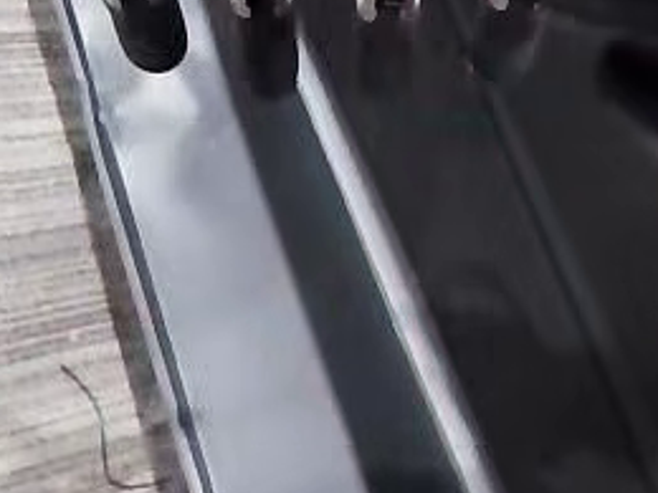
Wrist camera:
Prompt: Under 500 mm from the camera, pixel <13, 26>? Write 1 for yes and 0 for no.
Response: 0

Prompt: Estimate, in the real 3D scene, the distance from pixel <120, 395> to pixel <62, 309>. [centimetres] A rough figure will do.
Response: About 8 cm

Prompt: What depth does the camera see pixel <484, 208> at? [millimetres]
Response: About 604 mm

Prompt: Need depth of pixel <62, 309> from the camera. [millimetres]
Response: About 609 mm

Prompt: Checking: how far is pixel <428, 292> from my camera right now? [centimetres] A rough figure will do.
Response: About 55 cm

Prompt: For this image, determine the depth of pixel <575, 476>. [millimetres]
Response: About 540 mm

